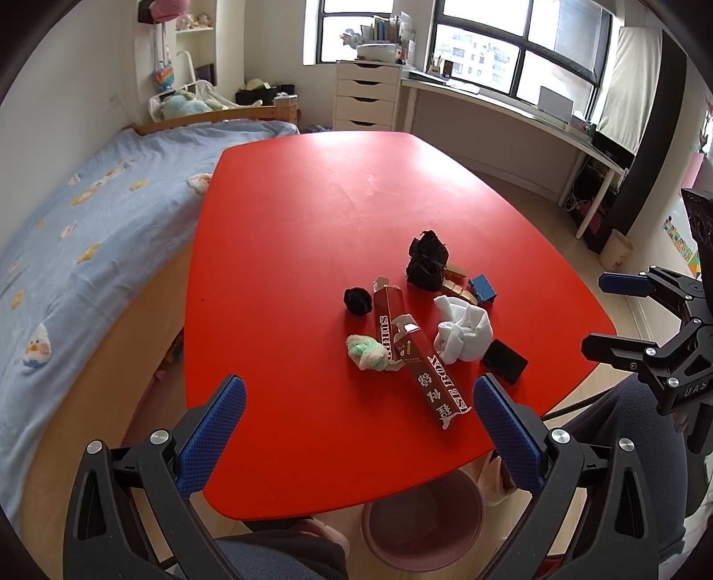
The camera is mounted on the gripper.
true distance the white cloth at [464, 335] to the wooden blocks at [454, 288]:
3.5 inches.
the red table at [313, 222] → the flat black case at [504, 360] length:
10.8 inches.
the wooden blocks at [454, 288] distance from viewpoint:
11.0 inches.
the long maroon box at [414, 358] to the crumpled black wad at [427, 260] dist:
4.1 inches.
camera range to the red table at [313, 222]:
13.5 inches.
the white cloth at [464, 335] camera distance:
7.9 inches.
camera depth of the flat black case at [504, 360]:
8.5 inches.
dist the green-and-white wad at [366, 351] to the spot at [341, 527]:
20.9 inches.
